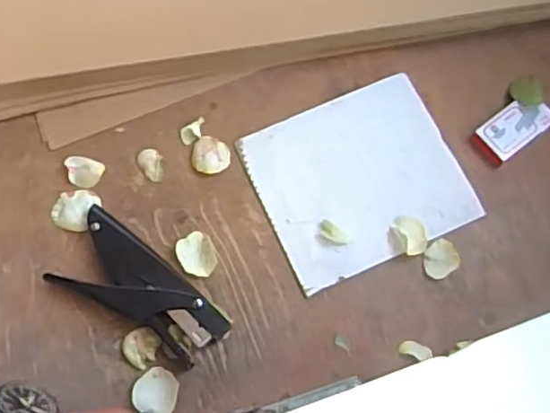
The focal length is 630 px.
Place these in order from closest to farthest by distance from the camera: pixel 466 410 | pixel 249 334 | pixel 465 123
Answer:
pixel 466 410 < pixel 249 334 < pixel 465 123

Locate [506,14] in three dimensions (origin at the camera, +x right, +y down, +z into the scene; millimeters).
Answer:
(214, -177, 584)

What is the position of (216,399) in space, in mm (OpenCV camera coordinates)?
(-47, 154, 503)

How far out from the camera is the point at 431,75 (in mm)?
592

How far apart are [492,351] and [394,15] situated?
13.29 inches

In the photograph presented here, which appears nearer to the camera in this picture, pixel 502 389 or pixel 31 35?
pixel 502 389

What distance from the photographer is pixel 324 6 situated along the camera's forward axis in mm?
561

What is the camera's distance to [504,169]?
1.876ft

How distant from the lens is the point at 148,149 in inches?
22.18

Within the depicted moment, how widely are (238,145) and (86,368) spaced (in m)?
0.230

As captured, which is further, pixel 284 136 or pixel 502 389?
pixel 284 136

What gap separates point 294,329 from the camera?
1.715 feet

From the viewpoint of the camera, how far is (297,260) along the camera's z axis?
540 millimetres

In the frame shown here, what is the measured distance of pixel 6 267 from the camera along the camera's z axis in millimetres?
535

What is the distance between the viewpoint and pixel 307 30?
0.557 meters

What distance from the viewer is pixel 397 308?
526 mm

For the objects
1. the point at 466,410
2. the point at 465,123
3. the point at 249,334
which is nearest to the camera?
the point at 466,410

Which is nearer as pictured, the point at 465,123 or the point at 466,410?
the point at 466,410

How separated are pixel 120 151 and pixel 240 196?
0.117 meters

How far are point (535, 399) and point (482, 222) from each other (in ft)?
0.804

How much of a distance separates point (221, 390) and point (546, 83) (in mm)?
412

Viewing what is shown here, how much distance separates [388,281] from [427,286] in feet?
0.110

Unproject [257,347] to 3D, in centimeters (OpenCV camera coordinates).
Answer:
(-1.5, 11.6, 52.0)
